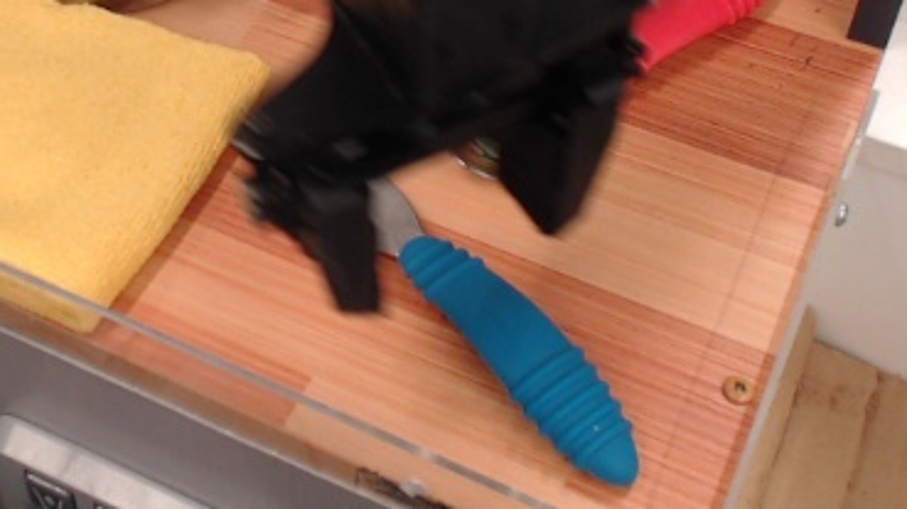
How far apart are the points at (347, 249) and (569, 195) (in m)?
0.062
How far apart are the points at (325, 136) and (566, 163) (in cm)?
6.9
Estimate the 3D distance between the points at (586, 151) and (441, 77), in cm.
5.6
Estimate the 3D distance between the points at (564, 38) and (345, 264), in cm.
7.1
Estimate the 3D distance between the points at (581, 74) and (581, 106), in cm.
0.8
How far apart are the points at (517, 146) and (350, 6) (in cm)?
6.9
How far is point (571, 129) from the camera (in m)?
0.345
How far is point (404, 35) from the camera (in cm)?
31.1
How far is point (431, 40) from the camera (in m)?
0.305
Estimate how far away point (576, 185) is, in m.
0.361
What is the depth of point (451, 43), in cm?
30.9
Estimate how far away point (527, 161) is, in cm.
37.4
